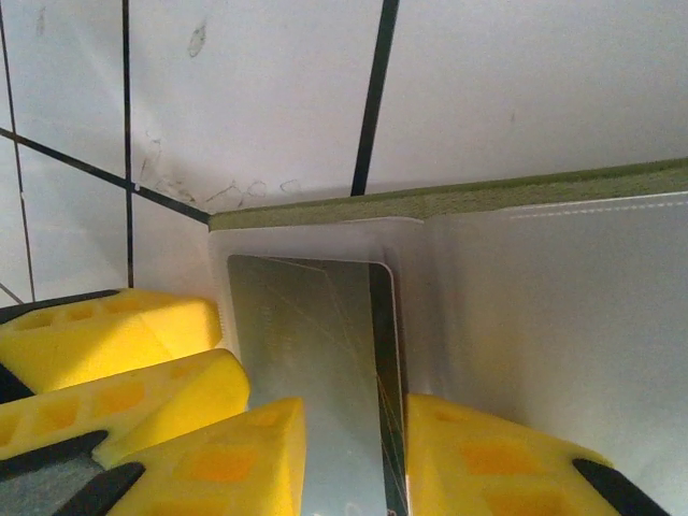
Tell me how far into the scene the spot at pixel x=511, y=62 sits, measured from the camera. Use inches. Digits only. 3.0
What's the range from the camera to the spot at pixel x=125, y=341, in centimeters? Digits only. 13.0
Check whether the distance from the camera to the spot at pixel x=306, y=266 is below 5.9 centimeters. No.
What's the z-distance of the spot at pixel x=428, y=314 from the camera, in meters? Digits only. 0.091
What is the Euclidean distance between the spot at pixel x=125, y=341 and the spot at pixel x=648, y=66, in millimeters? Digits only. 143
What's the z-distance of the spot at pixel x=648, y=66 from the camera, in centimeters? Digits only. 6.7
